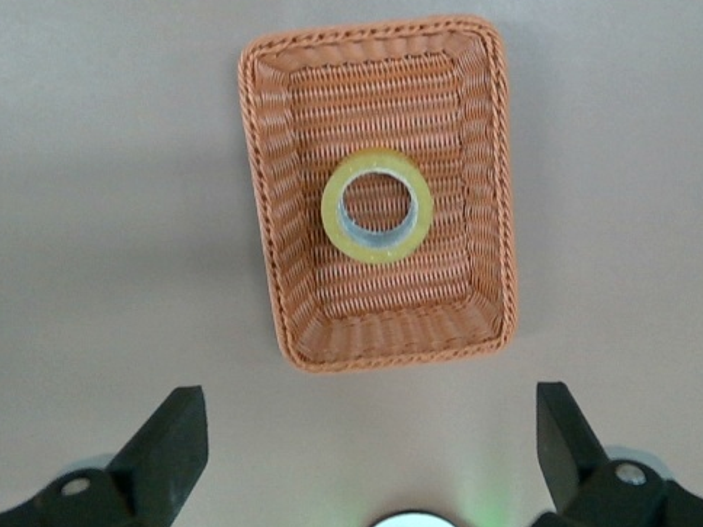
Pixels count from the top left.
**Quick sanity check: is the basket near (285, 273) closer than 500 mm to the end effector tips?**
Yep.

